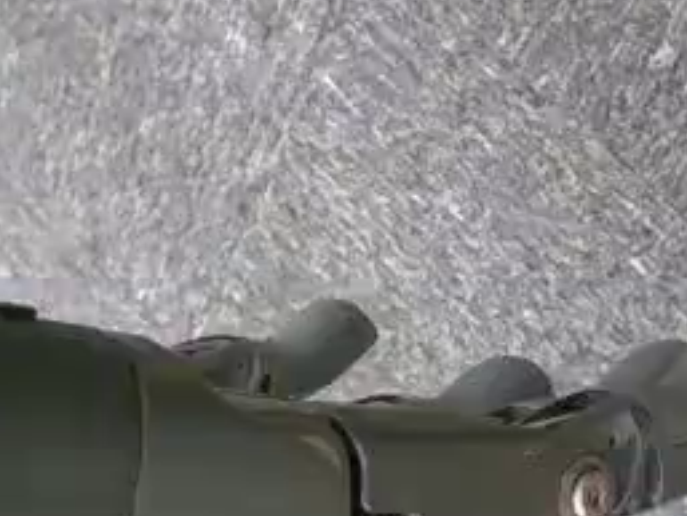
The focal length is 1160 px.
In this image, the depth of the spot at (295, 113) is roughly 932 mm.
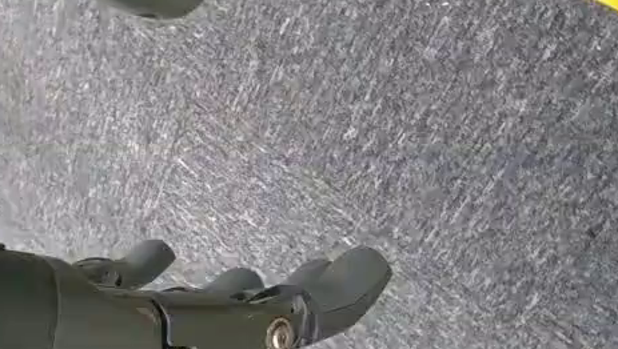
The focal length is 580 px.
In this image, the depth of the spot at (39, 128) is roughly 1046 mm.
